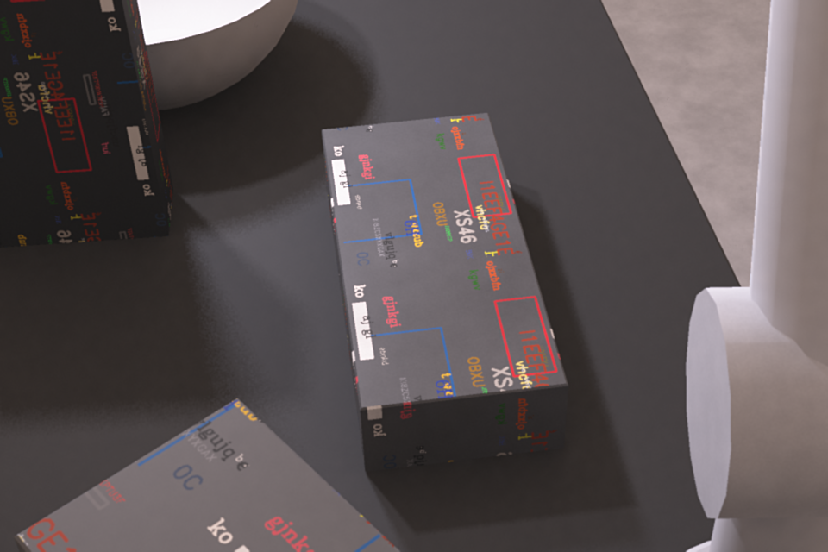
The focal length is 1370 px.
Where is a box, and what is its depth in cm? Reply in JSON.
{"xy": [439, 296], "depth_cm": 59.4}
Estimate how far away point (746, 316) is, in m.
0.373
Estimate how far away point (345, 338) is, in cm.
63.4
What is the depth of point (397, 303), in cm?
59.2
